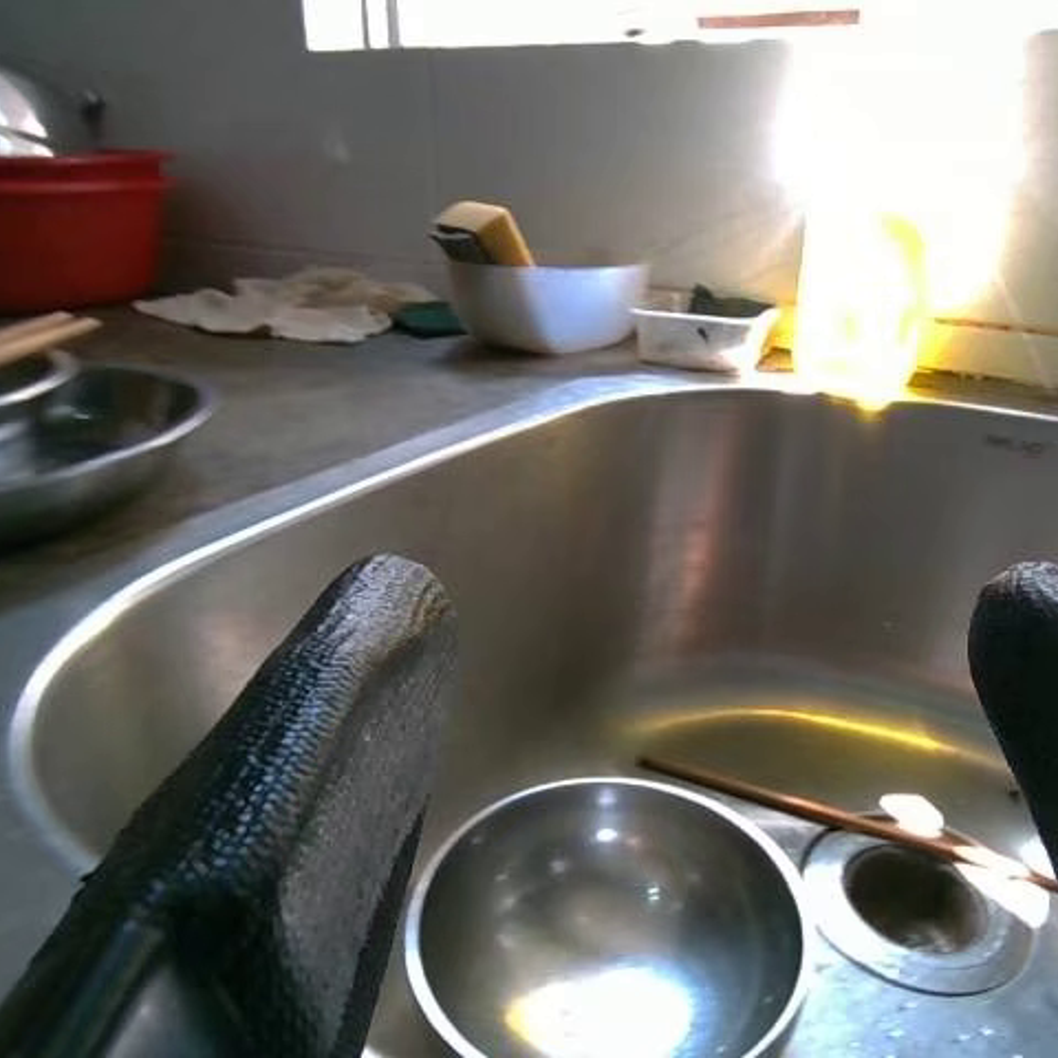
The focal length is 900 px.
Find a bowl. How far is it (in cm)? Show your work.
Location: (538, 309)
Opposite edges: (545, 353), (547, 267)
Size in the image = √((547 − 545)² + (353 − 267)²) = 86 px
True size ≈ 5.2 cm
Distance from the camera = focal length × true size / size in the image = 900 × 5.2 / 86 = 54.4 cm
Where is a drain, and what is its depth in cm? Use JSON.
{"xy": [895, 909], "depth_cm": 41.7}
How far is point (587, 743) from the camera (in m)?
0.473
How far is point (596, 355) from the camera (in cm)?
55.6
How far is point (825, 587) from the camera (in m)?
0.535
